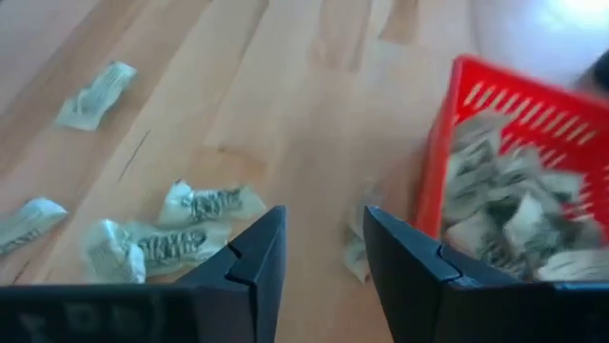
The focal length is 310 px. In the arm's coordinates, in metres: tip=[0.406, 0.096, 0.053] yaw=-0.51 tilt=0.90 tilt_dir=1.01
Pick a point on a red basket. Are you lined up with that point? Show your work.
Red basket: at (559, 124)
Where the gripper would land if lowered vertically: (314, 266)
Gap right in the picture ≈ 0.145 m
Gap up in the picture ≈ 0.079 m
Picture right, in the arm's axes = (cos(yaw), sin(yaw)) = (cos(-0.51), sin(-0.51)) = (0.873, -0.488)
Picture up, in the arm's axes = (-sin(yaw), cos(yaw)) = (0.488, 0.873)
Move = gap right * picture right + gap up * picture up = 0.145 * (0.873, -0.488) + 0.079 * (0.488, 0.873) = (0.165, -0.002) m
Goal = tip + move = (0.406, 0.096) + (0.165, -0.002) = (0.571, 0.094) m
Distance to move = sqrt(0.165^2 + (-0.002)^2) = 0.165 m
Lined up (within 0.02 m)? 0.165 >= 0.02, so no
